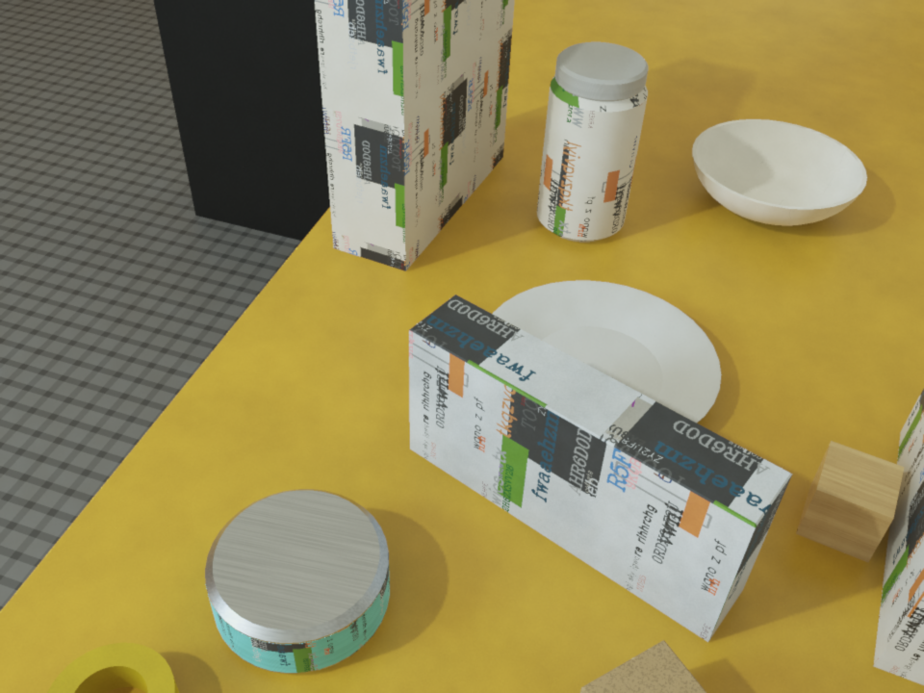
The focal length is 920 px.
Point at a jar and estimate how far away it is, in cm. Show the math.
Position in the image: (591, 140)
Endpoints: (582, 241), (603, 42)
Size in the image = sqrt((603 - 582)^2 + (241 - 42)^2) = 200 px
Physical size ≈ 13.7 cm
Depth = focal length * physical size / size in the image = 920 * 13.7 / 200 = 63.0 cm
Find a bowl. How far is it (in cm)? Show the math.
Position in the image: (777, 171)
Endpoints: (693, 156), (862, 190)
Size in the image = sqrt((862 - 693)^2 + (190 - 156)^2) = 172 px
Physical size ≈ 12.7 cm
Depth = focal length * physical size / size in the image = 920 * 12.7 / 172 = 67.9 cm
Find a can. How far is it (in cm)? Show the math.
Position in the image: (298, 580)
Endpoints: (205, 581), (389, 581)
Size in the image = 389 - 205 = 184 px
Physical size ≈ 8.3 cm
Depth = focal length * physical size / size in the image = 920 * 8.3 / 184 = 41.5 cm
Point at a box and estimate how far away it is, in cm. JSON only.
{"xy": [591, 463], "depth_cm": 42.5}
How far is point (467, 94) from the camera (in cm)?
64.6
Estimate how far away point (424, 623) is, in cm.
44.3
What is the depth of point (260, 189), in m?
1.919
